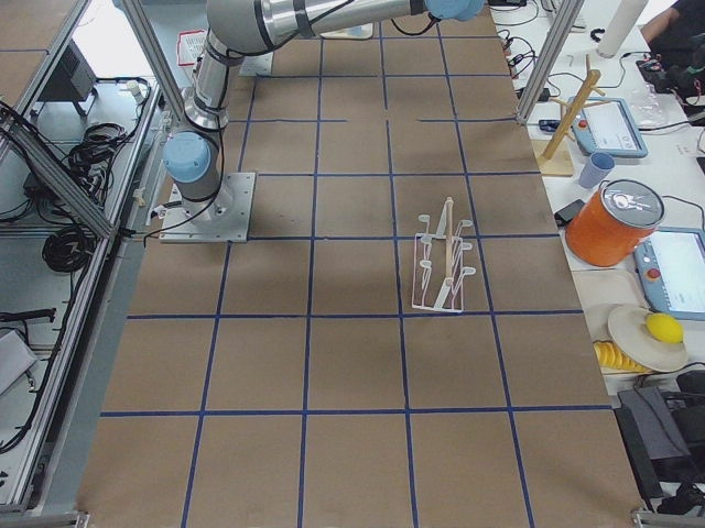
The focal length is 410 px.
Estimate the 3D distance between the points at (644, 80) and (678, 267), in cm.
87.9
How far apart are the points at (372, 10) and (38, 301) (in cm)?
189.6
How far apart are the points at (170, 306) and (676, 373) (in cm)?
132.7
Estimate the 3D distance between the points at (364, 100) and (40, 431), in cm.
174.2
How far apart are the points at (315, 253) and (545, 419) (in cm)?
70.4
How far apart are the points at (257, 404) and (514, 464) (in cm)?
59.2
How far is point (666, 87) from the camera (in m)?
1.588
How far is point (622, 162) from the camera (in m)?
1.416
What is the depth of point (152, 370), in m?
0.996
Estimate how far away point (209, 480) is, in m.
0.878
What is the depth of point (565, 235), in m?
1.240
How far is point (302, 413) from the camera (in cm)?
94.5
